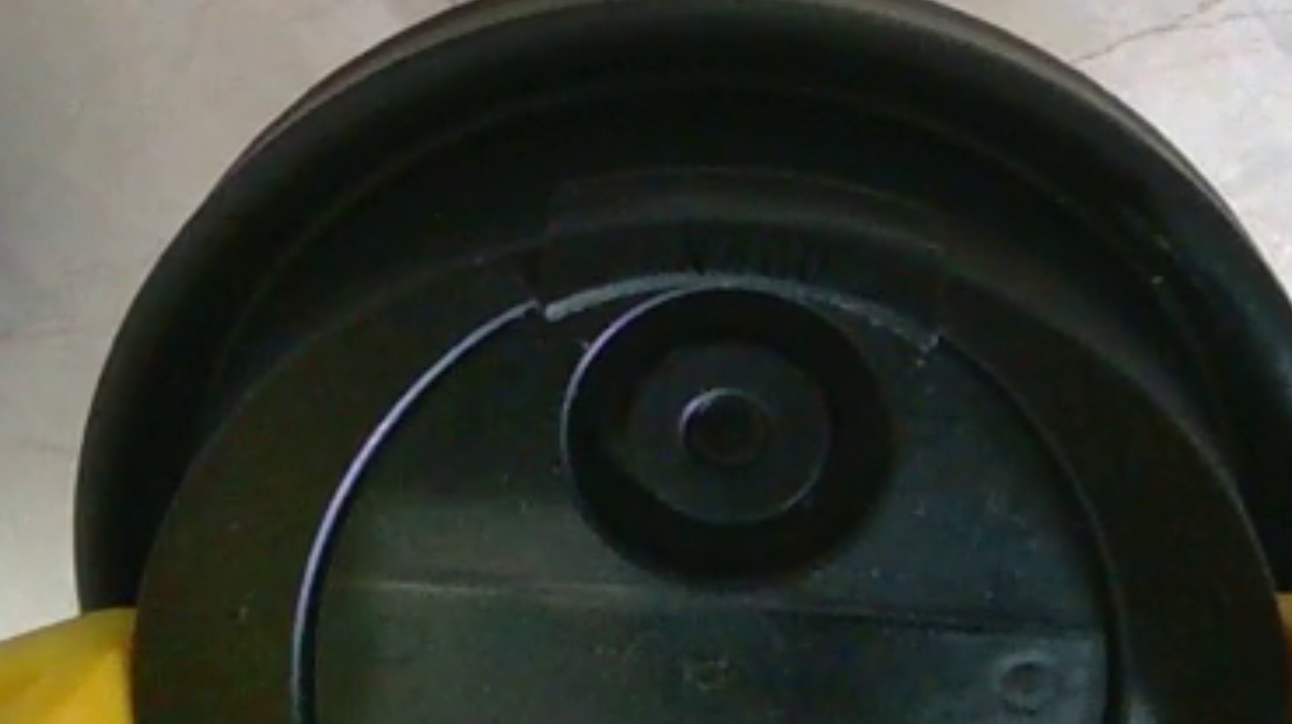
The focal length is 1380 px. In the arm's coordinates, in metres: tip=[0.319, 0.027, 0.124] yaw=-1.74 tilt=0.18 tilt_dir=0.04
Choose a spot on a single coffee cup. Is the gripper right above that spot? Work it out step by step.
Single coffee cup: pixel (719, 428)
Where the gripper would land: (706, 687)
Gap right in the image ≈ 0.001 m
Gap up in the image ≈ 0.024 m
Image right, in the arm's axes = (cos(yaw), sin(yaw)) = (cos(-1.74), sin(-1.74)) = (-0.168, -0.986)
Image up, in the arm's axes = (-sin(yaw), cos(yaw)) = (0.986, -0.168)
Move = gap right × image right + gap up × image up = 0.001 × (-0.168, -0.986) + 0.024 × (0.986, -0.168) = (0.023, -0.005) m
Target = tip + move = (0.319, 0.027) + (0.023, -0.005) = (0.342, 0.022) m
Distance to move = √(0.023² + (-0.005)²) = 0.024 m
Lined up (within 0.02 m)? 0.024 ≥ 0.02, so no
